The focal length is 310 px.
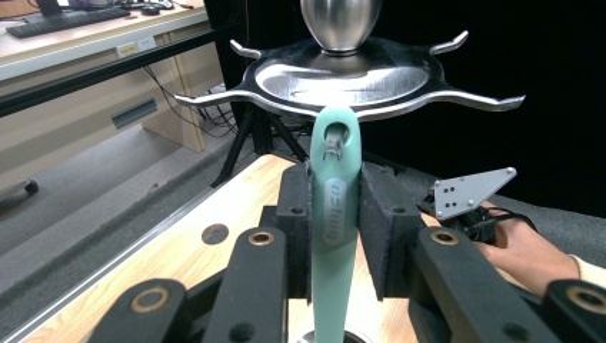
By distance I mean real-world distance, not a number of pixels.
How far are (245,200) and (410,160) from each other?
1.154 meters

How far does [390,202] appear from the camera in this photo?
81 millimetres

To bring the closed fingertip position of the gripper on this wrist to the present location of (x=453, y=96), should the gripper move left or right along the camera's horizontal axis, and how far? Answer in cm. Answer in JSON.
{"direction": "right", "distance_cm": 4.4}

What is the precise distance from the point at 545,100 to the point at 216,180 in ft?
4.691

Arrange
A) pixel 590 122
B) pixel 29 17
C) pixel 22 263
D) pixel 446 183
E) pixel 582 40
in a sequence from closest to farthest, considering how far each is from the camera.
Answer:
1. pixel 446 183
2. pixel 582 40
3. pixel 590 122
4. pixel 22 263
5. pixel 29 17

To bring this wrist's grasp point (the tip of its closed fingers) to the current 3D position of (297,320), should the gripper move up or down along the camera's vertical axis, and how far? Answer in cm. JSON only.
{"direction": "down", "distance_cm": 20.5}

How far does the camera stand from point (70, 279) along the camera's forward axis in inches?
46.10

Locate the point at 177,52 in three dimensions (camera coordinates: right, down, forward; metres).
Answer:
(-0.470, -0.448, 1.157)

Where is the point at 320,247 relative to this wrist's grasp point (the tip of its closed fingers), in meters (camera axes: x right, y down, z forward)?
(-0.003, 0.022, 0.006)

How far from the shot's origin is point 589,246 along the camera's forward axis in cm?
128.0

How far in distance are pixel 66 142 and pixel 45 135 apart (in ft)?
0.245

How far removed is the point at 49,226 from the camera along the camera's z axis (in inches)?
54.19

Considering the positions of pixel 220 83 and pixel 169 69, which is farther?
pixel 220 83

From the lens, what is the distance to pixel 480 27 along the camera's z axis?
1109 mm

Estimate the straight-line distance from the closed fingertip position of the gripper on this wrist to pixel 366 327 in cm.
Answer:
38.6

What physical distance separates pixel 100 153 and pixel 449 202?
6.516 ft

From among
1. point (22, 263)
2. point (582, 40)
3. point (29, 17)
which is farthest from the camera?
point (29, 17)

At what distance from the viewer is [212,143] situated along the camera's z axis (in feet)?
6.041

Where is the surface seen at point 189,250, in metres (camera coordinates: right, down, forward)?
(-0.199, 0.138, 0.541)

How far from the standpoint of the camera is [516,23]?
1.055 metres

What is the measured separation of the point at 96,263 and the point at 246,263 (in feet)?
4.791

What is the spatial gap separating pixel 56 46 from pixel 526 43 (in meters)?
1.676

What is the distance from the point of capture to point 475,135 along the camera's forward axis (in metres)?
1.350

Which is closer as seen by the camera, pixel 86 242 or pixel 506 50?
pixel 506 50

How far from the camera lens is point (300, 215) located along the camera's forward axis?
76 mm

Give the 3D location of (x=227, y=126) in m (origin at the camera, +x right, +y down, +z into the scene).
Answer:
(-0.474, -0.284, 1.952)

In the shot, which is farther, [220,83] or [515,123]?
[220,83]
